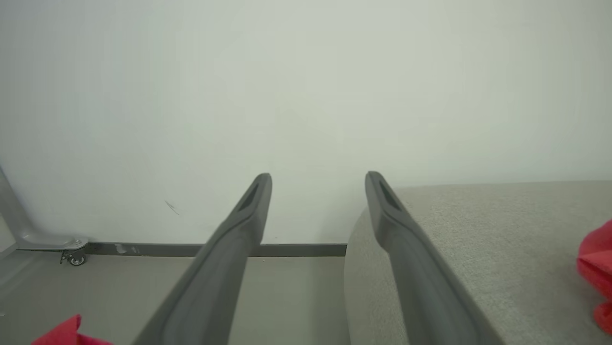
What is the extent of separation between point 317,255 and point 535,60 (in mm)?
705

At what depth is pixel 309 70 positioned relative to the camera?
49.8 cm

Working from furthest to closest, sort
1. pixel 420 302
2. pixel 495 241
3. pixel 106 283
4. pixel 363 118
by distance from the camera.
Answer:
pixel 106 283 > pixel 363 118 > pixel 495 241 > pixel 420 302

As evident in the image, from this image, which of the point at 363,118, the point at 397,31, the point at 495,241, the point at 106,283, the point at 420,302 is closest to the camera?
the point at 420,302

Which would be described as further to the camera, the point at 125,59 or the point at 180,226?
the point at 180,226

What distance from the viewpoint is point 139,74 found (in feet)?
1.664

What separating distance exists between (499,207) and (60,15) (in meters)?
0.873

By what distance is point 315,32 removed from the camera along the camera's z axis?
0.466 m

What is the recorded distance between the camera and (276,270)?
0.672 m

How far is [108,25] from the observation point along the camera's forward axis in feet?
1.520

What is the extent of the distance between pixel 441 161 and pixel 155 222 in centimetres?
80.8

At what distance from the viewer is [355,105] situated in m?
0.530

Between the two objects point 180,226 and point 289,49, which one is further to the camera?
point 180,226

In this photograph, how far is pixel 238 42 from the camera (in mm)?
477

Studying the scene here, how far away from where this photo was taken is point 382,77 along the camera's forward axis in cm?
50.0

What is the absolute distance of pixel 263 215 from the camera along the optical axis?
9.4 centimetres

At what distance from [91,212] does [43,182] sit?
0.479ft

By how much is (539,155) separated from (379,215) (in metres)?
0.736

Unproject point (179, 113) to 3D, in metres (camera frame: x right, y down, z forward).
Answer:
(-0.290, -0.135, 0.546)

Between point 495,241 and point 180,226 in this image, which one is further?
point 180,226

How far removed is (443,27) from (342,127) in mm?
277

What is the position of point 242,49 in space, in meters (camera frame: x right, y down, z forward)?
(-0.128, -0.250, 0.482)

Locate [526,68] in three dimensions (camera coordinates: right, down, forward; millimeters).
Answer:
(467, -217, 477)
